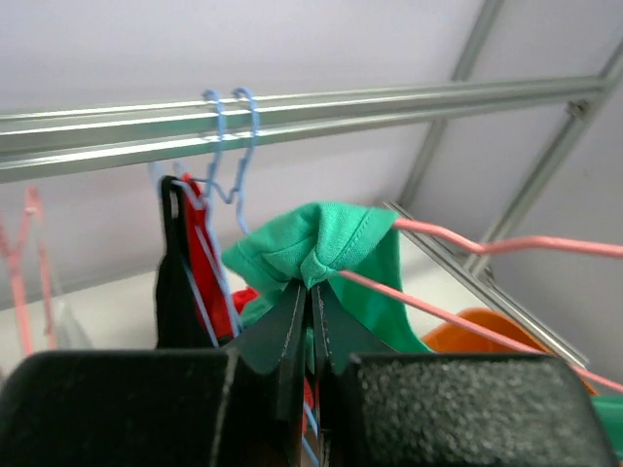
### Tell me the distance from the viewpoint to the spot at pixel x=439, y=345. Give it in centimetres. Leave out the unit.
61.0

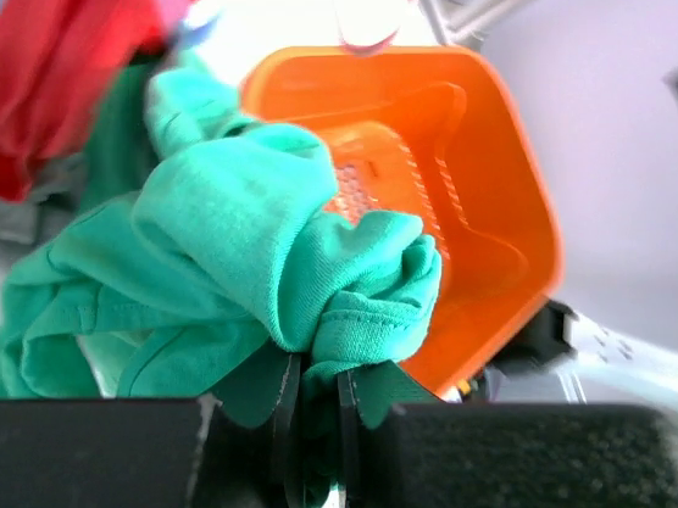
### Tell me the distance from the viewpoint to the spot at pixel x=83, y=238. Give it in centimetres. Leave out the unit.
12.9

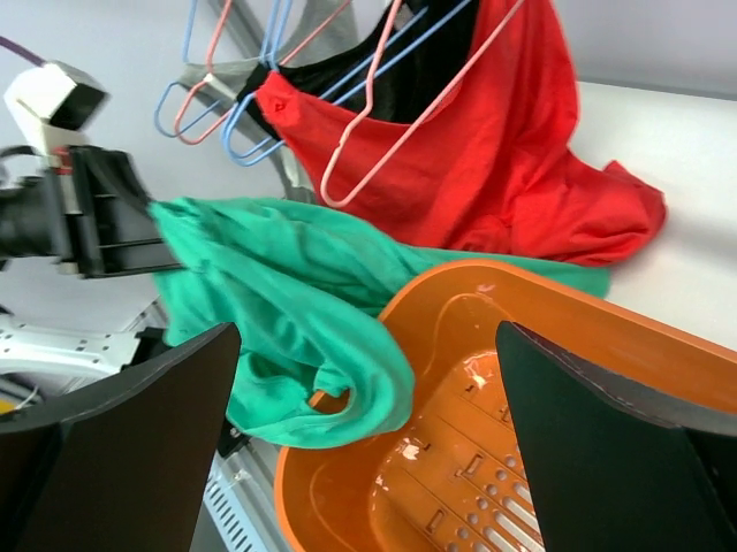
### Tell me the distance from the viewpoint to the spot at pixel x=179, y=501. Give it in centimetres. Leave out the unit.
10.6

